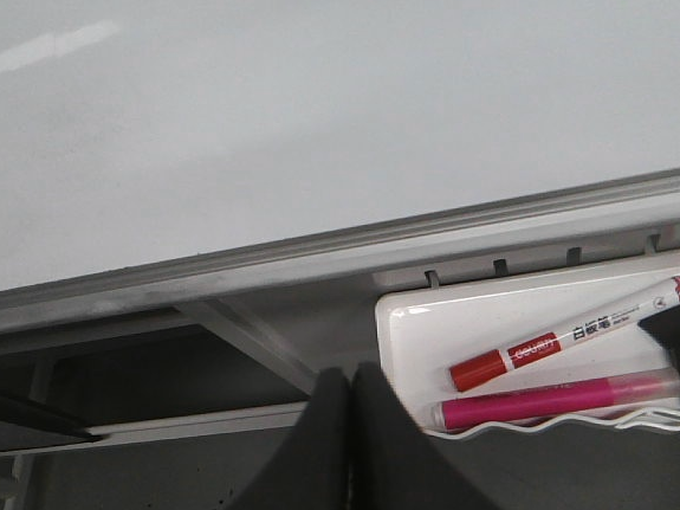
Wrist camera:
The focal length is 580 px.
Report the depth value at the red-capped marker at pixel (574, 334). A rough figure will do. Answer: I'd estimate 13 in.
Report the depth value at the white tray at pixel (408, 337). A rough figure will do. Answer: I'd estimate 14 in.
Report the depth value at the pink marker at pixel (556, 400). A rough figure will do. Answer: I'd estimate 13 in.
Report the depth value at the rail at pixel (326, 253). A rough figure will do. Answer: I'd estimate 9 in.
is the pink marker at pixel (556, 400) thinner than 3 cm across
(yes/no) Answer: Yes.
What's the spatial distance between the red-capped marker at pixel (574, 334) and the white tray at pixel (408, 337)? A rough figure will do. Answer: Best guess: 4 in.
